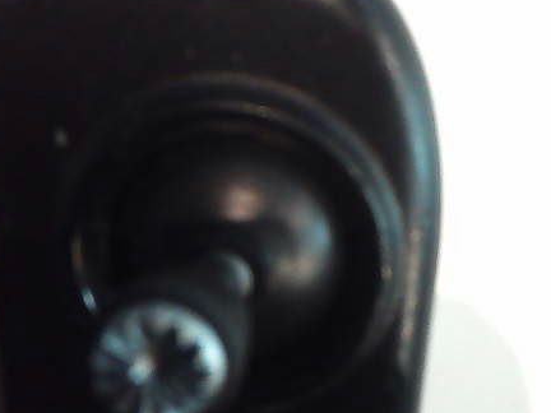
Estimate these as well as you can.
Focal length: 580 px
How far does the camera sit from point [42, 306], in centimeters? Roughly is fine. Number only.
6
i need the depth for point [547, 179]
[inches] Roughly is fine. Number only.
3
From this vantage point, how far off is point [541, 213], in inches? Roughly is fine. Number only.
3
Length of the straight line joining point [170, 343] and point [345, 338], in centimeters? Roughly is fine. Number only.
2
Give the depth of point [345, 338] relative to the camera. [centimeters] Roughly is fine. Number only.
6
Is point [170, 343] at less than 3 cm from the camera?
nope
